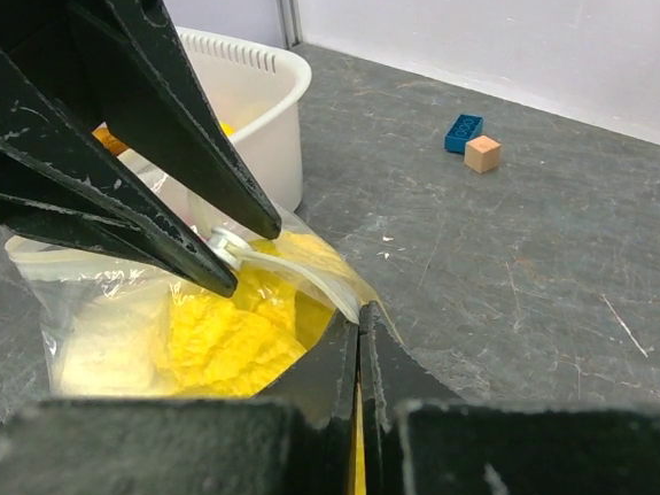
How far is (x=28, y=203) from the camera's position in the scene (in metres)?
0.15

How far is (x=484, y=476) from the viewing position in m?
0.03

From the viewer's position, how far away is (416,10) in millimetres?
785

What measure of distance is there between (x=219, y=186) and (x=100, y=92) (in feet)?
0.16

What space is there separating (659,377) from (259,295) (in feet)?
1.14

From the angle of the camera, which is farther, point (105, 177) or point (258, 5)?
point (258, 5)

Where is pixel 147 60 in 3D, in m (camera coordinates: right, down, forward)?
(-0.050, -0.051, 0.140)

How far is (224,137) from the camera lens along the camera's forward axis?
157 millimetres

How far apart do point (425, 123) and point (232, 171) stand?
0.57 meters

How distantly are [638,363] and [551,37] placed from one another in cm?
47.3

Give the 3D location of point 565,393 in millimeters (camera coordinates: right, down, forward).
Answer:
(177, 110, 358)

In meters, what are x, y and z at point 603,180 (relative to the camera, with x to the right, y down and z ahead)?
(0.314, -0.077, 0.548)

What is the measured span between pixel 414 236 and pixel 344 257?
0.08 metres

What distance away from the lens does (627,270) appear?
0.44 m

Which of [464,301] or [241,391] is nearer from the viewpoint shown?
[241,391]

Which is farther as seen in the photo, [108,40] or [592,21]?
[592,21]

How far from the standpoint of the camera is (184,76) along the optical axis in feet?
0.49

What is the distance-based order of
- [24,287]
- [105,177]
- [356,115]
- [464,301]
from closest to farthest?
[105,177], [464,301], [24,287], [356,115]

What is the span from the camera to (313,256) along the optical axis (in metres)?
0.17

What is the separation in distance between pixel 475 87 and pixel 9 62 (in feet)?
2.40

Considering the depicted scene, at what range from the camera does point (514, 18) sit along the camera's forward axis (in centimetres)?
67.6

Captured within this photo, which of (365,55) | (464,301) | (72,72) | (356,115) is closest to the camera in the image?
(72,72)

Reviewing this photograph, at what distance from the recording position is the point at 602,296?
42.2 centimetres
